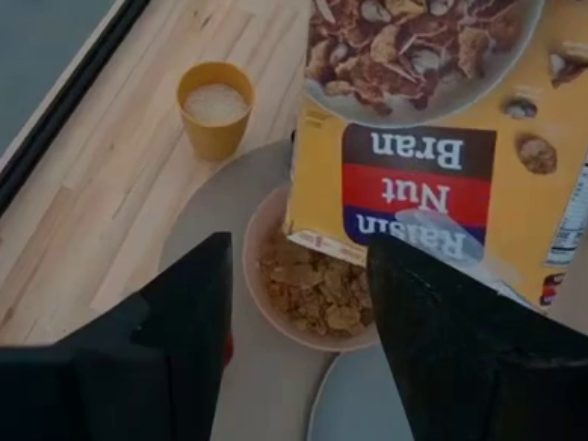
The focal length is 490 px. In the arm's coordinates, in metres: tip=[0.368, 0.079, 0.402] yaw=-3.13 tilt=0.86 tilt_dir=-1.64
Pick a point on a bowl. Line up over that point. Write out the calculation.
Bowl: pixel (268, 216)
Going straight down, the gripper lands at: (240, 402)
Gap right in the image ≈ 0.022 m
Gap up in the image ≈ 0.164 m
Image right, in the arm's axes = (cos(yaw), sin(yaw)) = (cos(-3.13), sin(-3.13)) = (-1.000, -0.012)
Image up, in the arm's axes = (-sin(yaw), cos(yaw)) = (0.012, -1.000)
Move = gap right × image right + gap up × image up = 0.022 × (-1.000, -0.012) + 0.164 × (0.012, -1.000) = (-0.020, -0.164) m
Goal = tip + move = (0.368, 0.079) + (-0.020, -0.164) = (0.348, -0.085) m
Length of the move = √((-0.020)² + (-0.164)²) = 0.165 m
Already lined up (within 0.02 m)? 0.165 ≥ 0.02, so no
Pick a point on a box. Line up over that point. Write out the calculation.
Box: pixel (476, 73)
Going straight down, the gripper lands at: (240, 402)
Gap right in the image ≈ 0.143 m
Gap up in the image ≈ 0.179 m
Image right, in the arm's axes = (cos(yaw), sin(yaw)) = (cos(-3.13), sin(-3.13)) = (-1.000, -0.012)
Image up, in the arm's axes = (-sin(yaw), cos(yaw)) = (0.012, -1.000)
Move = gap right × image right + gap up × image up = 0.143 × (-1.000, -0.012) + 0.179 × (0.012, -1.000) = (-0.141, -0.181) m
Goal = tip + move = (0.368, 0.079) + (-0.141, -0.181) = (0.227, -0.102) m
Length of the move = √((-0.141)² + (-0.181)²) = 0.229 m
Already lined up (within 0.02 m)? 0.229 ≥ 0.02, so no
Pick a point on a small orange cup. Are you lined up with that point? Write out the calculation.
Small orange cup: pixel (215, 138)
Going straight down, the gripper lands at: (240, 402)
Gap right in the image ≈ -0.033 m
Gap up in the image ≈ 0.242 m
Image right, in the arm's axes = (cos(yaw), sin(yaw)) = (cos(-3.13), sin(-3.13)) = (-1.000, -0.012)
Image up, in the arm's axes = (-sin(yaw), cos(yaw)) = (0.012, -1.000)
Move = gap right × image right + gap up × image up = -0.033 × (-1.000, -0.012) + 0.242 × (0.012, -1.000) = (0.036, -0.242) m
Goal = tip + move = (0.368, 0.079) + (0.036, -0.242) = (0.404, -0.163) m
Length of the move = √(0.036² + (-0.242)²) = 0.245 m
Lined up (within 0.02 m)? 0.245 ≥ 0.02, so no
